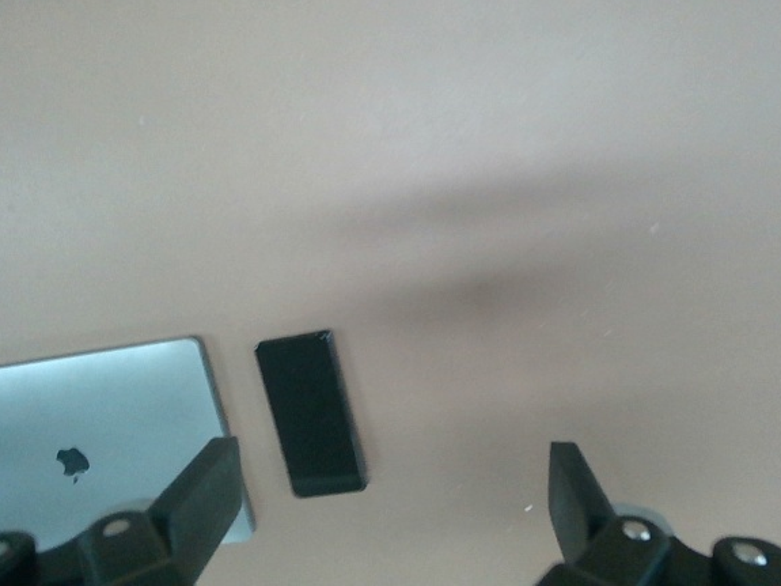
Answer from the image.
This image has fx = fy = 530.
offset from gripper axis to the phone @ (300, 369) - left 10.8 centimetres; down 7.3 centimetres
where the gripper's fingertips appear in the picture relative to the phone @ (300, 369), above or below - below
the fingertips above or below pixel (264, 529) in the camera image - above
